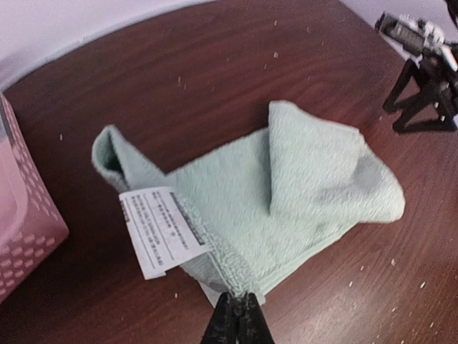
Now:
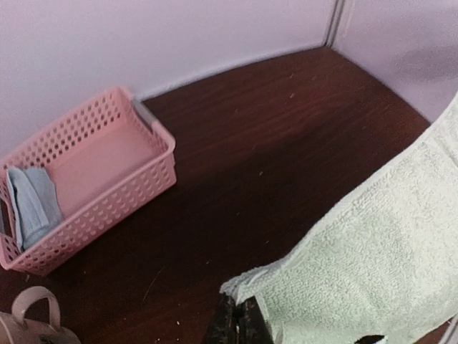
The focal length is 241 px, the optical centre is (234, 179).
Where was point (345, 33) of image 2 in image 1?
out of view
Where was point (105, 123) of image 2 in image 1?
out of view
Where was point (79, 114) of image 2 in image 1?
out of view
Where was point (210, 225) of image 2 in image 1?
[132, 316]
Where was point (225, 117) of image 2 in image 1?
[158, 92]
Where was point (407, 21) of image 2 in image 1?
out of view
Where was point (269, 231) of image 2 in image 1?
hidden
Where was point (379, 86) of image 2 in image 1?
[391, 53]
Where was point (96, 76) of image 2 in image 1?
out of view
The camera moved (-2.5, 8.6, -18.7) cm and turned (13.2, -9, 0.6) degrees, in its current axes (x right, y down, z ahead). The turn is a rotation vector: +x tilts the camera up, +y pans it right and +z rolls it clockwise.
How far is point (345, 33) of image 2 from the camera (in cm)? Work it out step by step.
In image 1: out of view, so can't triangulate
Estimated depth ~ 65.1 cm
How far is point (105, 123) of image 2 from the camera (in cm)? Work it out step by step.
In image 1: out of view, so can't triangulate
Estimated depth ~ 41.9 cm
